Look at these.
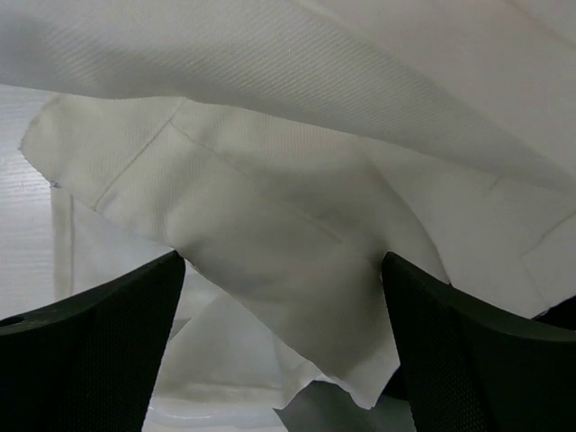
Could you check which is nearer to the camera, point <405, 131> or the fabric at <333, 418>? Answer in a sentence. Out of point <405, 131> and the fabric at <333, 418>, closest to the camera is point <405, 131>.
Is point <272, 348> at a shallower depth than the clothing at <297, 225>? No.
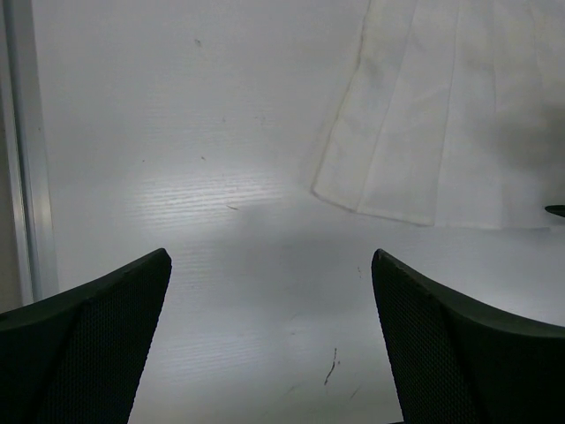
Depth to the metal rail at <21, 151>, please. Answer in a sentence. The camera is separated from the metal rail at <21, 151> by 33.7 cm.
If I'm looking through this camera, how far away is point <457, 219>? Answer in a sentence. The estimated depth of point <457, 219> from the camera is 37.3 cm.
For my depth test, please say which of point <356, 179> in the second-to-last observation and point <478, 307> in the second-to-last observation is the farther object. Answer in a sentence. Of the two, point <356, 179> in the second-to-last observation and point <478, 307> in the second-to-last observation, the farther is point <356, 179> in the second-to-last observation.
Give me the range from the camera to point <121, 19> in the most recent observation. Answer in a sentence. Seen from the camera, point <121, 19> in the most recent observation lies at a depth of 34.3 cm.
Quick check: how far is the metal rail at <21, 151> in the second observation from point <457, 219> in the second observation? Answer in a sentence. From the metal rail at <21, 151> in the second observation to point <457, 219> in the second observation it is 45.2 cm.
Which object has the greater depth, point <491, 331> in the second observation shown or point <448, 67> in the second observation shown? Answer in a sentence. Seen from the camera, of point <491, 331> in the second observation shown and point <448, 67> in the second observation shown the further one is point <448, 67> in the second observation shown.
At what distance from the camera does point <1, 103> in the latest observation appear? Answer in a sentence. The picture puts point <1, 103> in the latest observation at a depth of 33.7 cm.
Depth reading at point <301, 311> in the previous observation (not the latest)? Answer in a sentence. Looking through the camera, point <301, 311> in the previous observation (not the latest) is about 14.1 cm away.
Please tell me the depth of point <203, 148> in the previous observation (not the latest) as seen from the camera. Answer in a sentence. The range from the camera to point <203, 148> in the previous observation (not the latest) is 13.0 cm.
